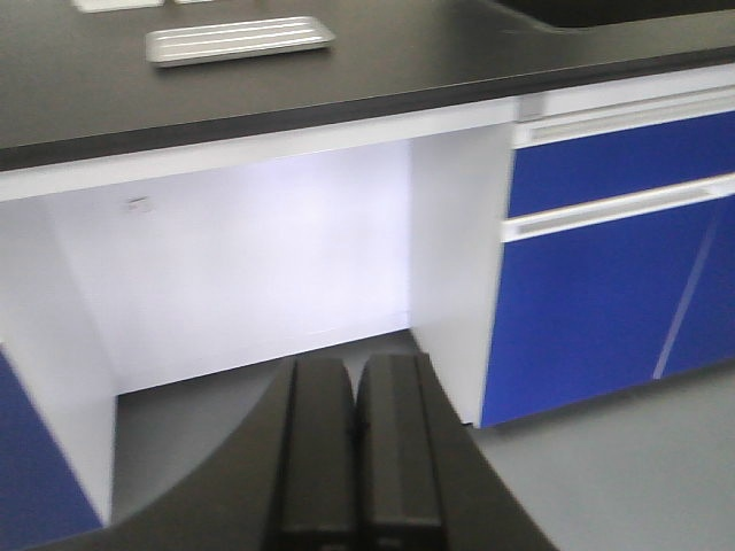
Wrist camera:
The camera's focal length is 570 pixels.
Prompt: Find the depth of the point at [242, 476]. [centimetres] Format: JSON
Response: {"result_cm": 7.7}

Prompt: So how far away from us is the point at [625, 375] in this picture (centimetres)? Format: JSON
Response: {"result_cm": 108.9}

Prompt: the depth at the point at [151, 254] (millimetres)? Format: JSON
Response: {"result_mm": 1083}

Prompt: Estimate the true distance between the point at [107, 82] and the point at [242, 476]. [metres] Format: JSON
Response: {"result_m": 0.670}

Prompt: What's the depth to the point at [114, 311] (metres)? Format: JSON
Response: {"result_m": 1.130}

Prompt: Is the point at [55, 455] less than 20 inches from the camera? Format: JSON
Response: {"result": false}

